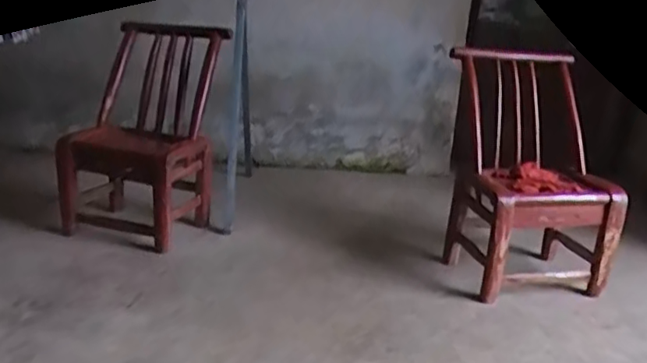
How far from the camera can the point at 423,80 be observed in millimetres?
2268

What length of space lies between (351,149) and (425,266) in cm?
76.9

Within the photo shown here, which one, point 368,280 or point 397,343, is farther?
point 368,280

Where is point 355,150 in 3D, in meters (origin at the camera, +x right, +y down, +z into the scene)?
(0.123, -0.120, 2.338)

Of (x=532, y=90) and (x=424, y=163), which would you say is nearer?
(x=532, y=90)

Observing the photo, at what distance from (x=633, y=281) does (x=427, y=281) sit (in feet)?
2.037

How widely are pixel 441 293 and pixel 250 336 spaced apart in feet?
1.863

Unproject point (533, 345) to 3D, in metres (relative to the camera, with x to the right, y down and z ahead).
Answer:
(0.483, 0.377, 1.379)

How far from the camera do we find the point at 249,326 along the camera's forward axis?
127.7 cm

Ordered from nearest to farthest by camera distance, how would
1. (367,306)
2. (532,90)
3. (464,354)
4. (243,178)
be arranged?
(464,354), (367,306), (532,90), (243,178)

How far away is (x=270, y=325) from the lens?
1.297m

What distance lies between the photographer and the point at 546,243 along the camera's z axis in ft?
5.904

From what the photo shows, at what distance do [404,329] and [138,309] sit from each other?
632 mm

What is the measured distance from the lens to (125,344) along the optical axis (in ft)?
4.232

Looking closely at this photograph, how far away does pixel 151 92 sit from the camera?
4.572ft

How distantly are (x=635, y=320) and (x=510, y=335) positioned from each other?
346 millimetres

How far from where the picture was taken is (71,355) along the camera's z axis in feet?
4.137

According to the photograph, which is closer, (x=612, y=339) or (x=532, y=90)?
(x=612, y=339)

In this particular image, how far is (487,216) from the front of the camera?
1.672 metres

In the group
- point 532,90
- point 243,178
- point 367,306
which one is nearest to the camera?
point 367,306

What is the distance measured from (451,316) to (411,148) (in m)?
1.018

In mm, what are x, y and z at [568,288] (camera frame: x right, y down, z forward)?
(662, 290, 1619)

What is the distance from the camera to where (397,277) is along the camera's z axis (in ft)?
5.346
